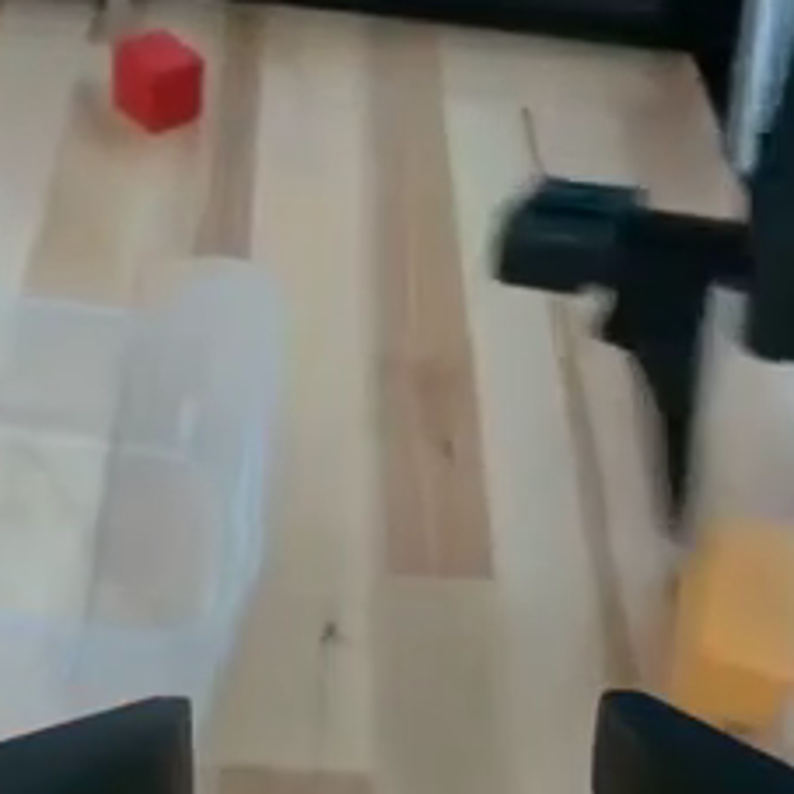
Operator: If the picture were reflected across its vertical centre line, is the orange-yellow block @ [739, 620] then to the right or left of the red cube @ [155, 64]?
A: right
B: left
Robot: B
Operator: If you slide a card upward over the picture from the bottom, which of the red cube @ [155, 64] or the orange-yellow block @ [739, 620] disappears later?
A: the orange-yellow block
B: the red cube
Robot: B
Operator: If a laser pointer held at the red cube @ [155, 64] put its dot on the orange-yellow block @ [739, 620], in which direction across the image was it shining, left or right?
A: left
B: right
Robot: B
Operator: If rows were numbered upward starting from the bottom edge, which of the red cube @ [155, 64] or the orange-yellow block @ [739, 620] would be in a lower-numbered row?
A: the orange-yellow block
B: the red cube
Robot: A
